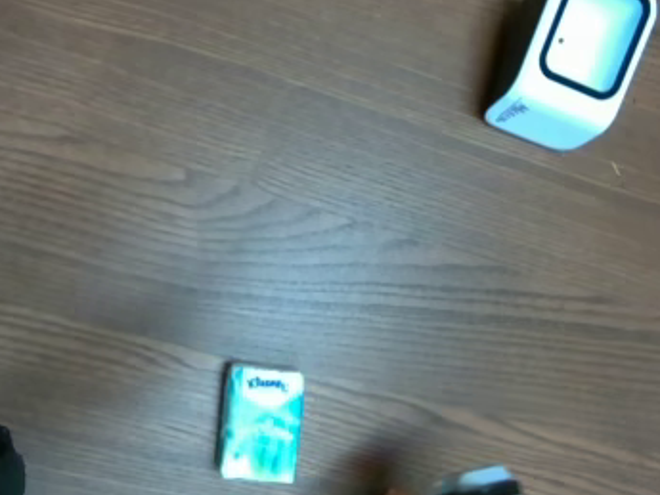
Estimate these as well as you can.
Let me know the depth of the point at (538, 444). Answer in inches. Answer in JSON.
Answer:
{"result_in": 19.8}
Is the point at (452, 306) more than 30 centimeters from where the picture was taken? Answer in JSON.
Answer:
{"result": true}
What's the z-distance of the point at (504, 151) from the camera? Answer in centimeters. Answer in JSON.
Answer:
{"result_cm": 52.0}
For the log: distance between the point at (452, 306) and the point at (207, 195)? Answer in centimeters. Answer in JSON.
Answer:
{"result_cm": 20.9}
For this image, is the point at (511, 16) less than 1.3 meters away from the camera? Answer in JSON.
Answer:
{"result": true}
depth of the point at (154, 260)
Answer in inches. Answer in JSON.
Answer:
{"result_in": 17.2}
